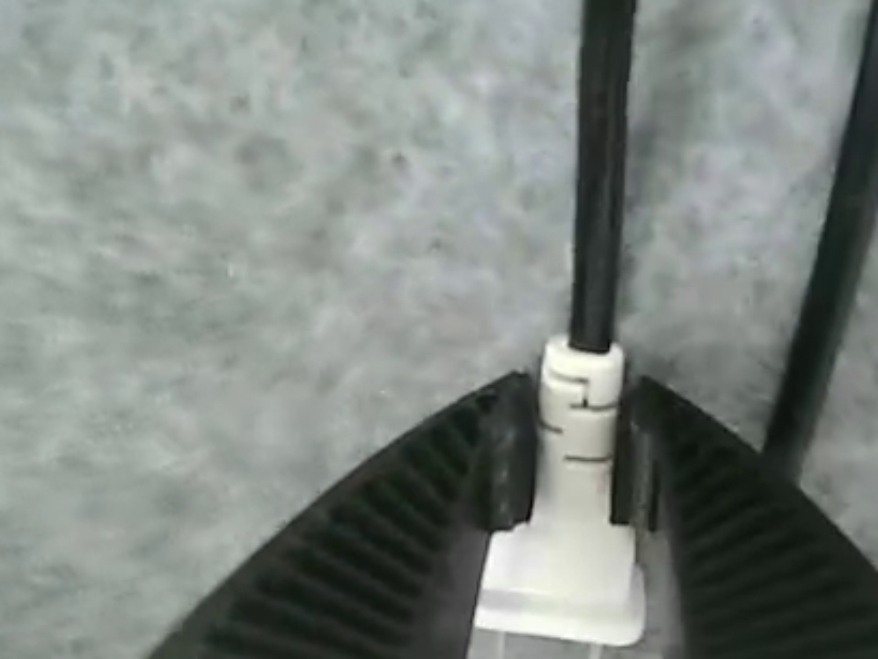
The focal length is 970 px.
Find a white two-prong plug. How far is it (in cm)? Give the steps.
Pixel: (563, 576)
Opposite edges: (556, 637), (618, 348)
Size in the image = sqrt((618 - 556)^2 + (637 - 348)^2) = 296 px
Real size ≈ 4.3 cm
Depth = focal length * real size / size in the image = 970 * 4.3 / 296 = 14.1 cm
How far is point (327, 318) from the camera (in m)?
0.133
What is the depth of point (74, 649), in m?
0.161
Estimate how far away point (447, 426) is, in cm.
11.7
